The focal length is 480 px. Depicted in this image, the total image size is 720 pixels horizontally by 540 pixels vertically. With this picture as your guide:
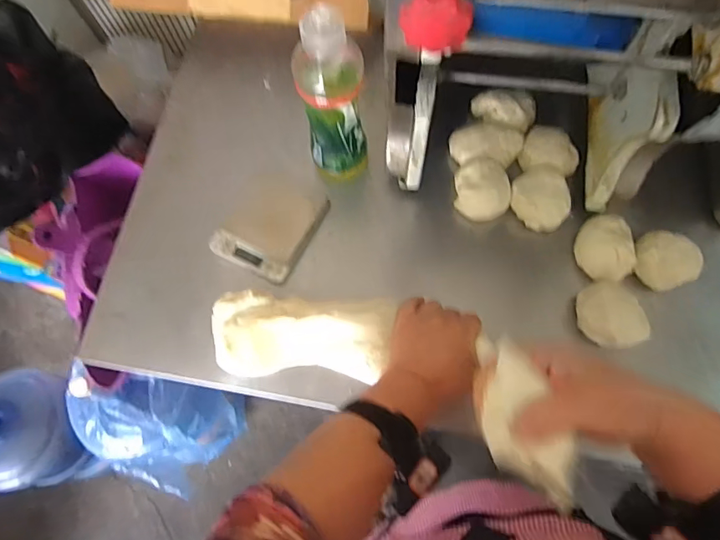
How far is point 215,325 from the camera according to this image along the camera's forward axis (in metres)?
0.537

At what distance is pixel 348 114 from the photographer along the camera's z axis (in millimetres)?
505

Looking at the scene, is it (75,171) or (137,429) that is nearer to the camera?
(75,171)

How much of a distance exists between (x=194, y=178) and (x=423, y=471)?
454mm

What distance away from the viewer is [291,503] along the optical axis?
1.055 feet

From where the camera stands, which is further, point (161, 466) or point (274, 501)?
point (161, 466)

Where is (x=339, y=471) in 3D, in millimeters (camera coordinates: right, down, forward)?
(-15, 152, 359)

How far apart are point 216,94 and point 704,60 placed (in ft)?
1.861

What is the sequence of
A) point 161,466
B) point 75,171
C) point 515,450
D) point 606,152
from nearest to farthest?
point 515,450 → point 606,152 → point 75,171 → point 161,466

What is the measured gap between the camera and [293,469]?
34.9cm

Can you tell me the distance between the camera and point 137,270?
58.0 cm

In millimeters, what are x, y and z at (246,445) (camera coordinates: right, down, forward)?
(-305, 472, 1276)

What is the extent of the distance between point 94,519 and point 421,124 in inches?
51.74

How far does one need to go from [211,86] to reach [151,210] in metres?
0.206

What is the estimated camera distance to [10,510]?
119.2 cm

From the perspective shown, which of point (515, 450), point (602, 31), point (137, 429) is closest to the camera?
point (515, 450)

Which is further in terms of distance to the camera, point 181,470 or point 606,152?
point 181,470

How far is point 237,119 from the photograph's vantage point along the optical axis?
0.664m

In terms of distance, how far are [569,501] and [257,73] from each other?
2.077ft

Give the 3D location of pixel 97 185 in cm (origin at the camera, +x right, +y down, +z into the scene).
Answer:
(-45.0, -14.4, 81.5)

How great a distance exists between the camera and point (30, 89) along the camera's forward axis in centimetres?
75.5

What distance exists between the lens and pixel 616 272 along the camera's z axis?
0.538 m

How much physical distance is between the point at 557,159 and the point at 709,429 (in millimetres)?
360
